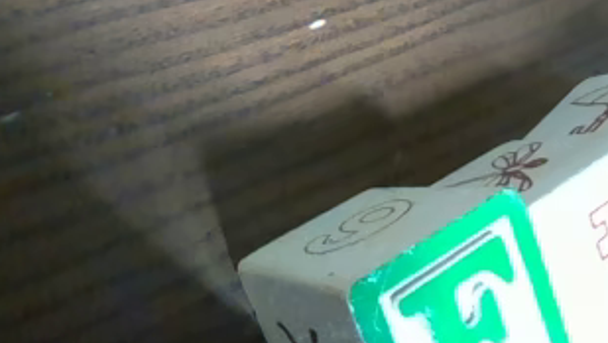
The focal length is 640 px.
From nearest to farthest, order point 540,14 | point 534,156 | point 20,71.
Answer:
point 20,71 → point 534,156 → point 540,14

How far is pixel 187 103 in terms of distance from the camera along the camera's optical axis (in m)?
0.095

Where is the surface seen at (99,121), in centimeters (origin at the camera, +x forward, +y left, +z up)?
(8.8, 2.9, 0.7)

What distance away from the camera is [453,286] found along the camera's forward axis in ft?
0.261

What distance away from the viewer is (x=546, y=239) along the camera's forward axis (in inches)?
3.50

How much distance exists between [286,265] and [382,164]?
0.034 metres

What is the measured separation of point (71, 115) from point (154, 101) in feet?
0.040

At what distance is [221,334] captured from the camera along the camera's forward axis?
0.096 m

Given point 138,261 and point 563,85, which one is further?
point 563,85

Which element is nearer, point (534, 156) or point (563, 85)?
point (534, 156)

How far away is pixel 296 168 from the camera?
0.341ft

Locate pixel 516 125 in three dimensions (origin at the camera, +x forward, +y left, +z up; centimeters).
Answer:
(13.0, -4.2, 0.9)

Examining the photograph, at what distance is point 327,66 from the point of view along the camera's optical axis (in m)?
0.108

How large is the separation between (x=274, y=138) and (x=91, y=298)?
37 mm

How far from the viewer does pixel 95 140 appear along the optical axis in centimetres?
8.8

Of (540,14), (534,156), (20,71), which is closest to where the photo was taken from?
(20,71)

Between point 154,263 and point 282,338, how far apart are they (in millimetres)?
21

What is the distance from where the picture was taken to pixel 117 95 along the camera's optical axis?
0.295ft

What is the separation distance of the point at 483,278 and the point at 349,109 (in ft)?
0.130

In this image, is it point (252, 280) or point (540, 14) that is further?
point (540, 14)

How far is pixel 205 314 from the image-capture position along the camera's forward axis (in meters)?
0.095

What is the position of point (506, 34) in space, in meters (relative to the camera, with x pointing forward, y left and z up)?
(0.130, -0.040, 0.027)

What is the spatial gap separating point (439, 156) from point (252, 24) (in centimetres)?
4.3
